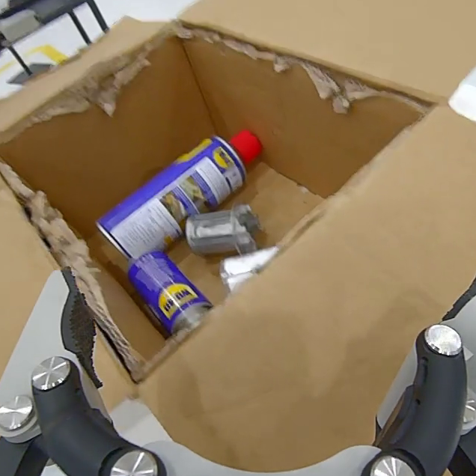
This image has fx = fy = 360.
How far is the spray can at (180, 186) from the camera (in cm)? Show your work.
True span ≈ 5.8 cm
Opposite edges: (166, 168), (200, 212)
Span in the image = sqrt((200 - 166)^2 + (212 - 168)^2) = 56 px
Depth = focal length * true span / span in the image = 360 * 5.8 / 56 = 37.3 cm
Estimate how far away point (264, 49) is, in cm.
29.9
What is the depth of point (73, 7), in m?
1.127
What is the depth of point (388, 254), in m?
0.174
